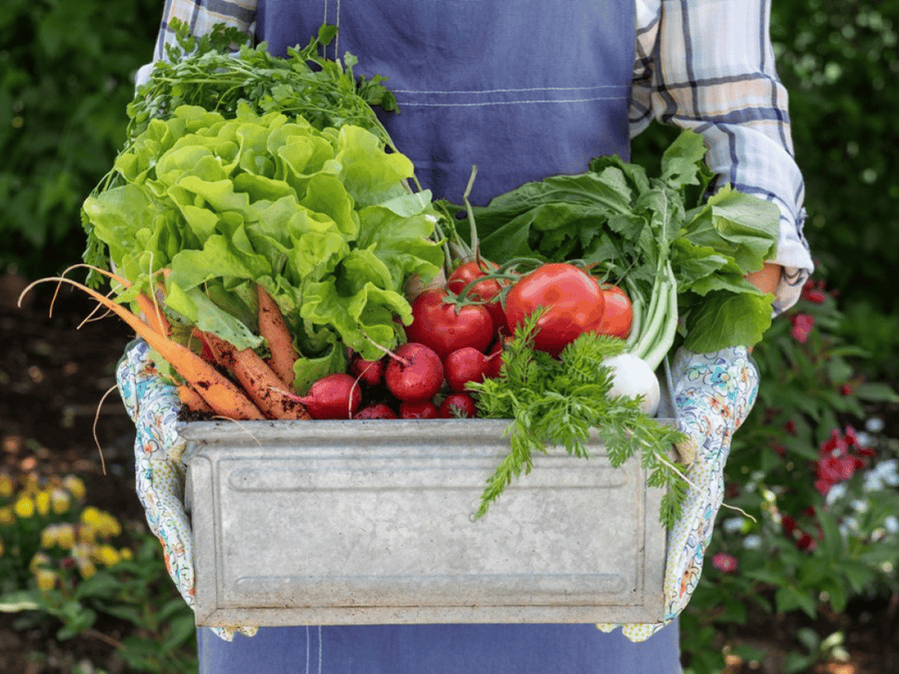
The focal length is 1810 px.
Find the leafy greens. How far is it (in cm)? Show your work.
Location: (651, 241)
Edge pixels: (498, 196), (769, 297)
Apparent size = sqrt((769 - 498)**2 + (297 - 196)**2) = 289 px
Real size ~ 22.9 cm
Distance from the camera = focal length * real size / apparent size = 1810 * 22.9 / 289 = 143.4 cm
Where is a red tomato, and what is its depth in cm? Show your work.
Location: (559, 301)
Edge pixels: (504, 306), (602, 303)
Apparent size = sqrt((602 - 504)**2 + (306 - 303)**2) = 98 px
Real size ~ 7.1 cm
Distance from the camera = focal length * real size / apparent size = 1810 * 7.1 / 98 = 131.1 cm
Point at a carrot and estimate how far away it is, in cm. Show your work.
Location: (177, 360)
Edge pixels: (53, 276), (262, 418)
Apparent size = sqrt((262 - 53)**2 + (418 - 276)**2) = 253 px
Real size ~ 17.5 cm
Distance from the camera = focal length * real size / apparent size = 1810 * 17.5 / 253 = 125.2 cm
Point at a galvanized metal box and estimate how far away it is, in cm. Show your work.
Location: (413, 527)
Edge pixels: (193, 510), (665, 546)
Apparent size = sqrt((665 - 193)**2 + (546 - 510)**2) = 473 px
Real size ~ 31.9 cm
Distance from the camera = focal length * real size / apparent size = 1810 * 31.9 / 473 = 122.1 cm
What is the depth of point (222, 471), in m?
1.20
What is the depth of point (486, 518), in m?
1.21
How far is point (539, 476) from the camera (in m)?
1.20
